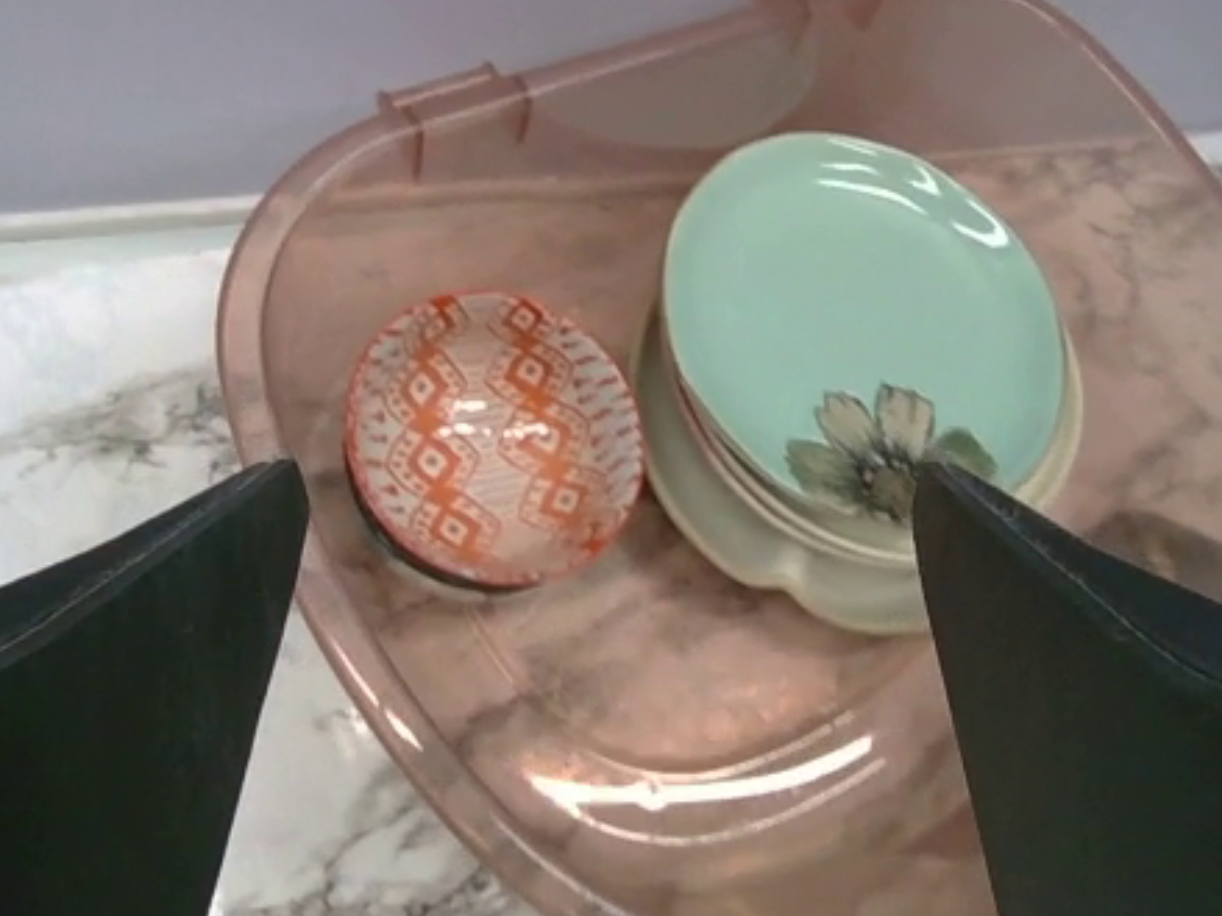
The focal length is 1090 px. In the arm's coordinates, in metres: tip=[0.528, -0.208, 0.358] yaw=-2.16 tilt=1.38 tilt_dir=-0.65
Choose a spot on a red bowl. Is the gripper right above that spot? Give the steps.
Red bowl: at (494, 438)
Where the gripper would land: (391, 784)
Error right in the image: about 0.025 m
Error up in the image: about 0.133 m
Image right, in the arm's axes = (cos(yaw), sin(yaw)) = (cos(-2.16), sin(-2.16)) = (-0.556, -0.831)
Image up, in the arm's axes = (-sin(yaw), cos(yaw)) = (0.831, -0.556)
Move = error right * image right + error up * image up = 0.025 * (-0.556, -0.831) + 0.133 * (0.831, -0.556) = (0.097, -0.095) m
New position = tip + move = (0.528, -0.208) + (0.097, -0.095) = (0.625, -0.303) m
Length of the move = sqrt(0.097^2 + (-0.095)^2) = 0.136 m
Lined up (within 0.02 m)? 0.136 >= 0.02, so no
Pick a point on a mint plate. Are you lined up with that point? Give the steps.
Mint plate: at (864, 290)
Where the gripper would land: (391, 784)
Error right in the image: about 0.186 m
Error up in the image: about 0.212 m
Image right, in the arm's axes = (cos(yaw), sin(yaw)) = (cos(-2.16), sin(-2.16)) = (-0.556, -0.831)
Image up, in the arm's axes = (-sin(yaw), cos(yaw)) = (0.831, -0.556)
Move = error right * image right + error up * image up = 0.186 * (-0.556, -0.831) + 0.212 * (0.831, -0.556) = (0.073, -0.272) m
New position = tip + move = (0.528, -0.208) + (0.073, -0.272) = (0.601, -0.480) m
Length of the move = sqrt(0.073^2 + (-0.272)^2) = 0.282 m
Lined up (within 0.02 m)? 0.282 >= 0.02, so no
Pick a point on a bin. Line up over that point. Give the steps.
Bin: at (591, 90)
Where the gripper would land: (391, 784)
Error right in the image: about 0.036 m
Error up in the image: about 0.229 m
Image right, in the arm's axes = (cos(yaw), sin(yaw)) = (cos(-2.16), sin(-2.16)) = (-0.556, -0.831)
Image up, in the arm's axes = (-sin(yaw), cos(yaw)) = (0.831, -0.556)
Move = error right * image right + error up * image up = 0.036 * (-0.556, -0.831) + 0.229 * (0.831, -0.556) = (0.170, -0.157) m
New position = tip + move = (0.528, -0.208) + (0.170, -0.157) = (0.698, -0.365) m
Length of the move = sqrt(0.170^2 + (-0.157)^2) = 0.231 m
Lined up before the move (within 0.02 m)? 0.231 >= 0.02, so no
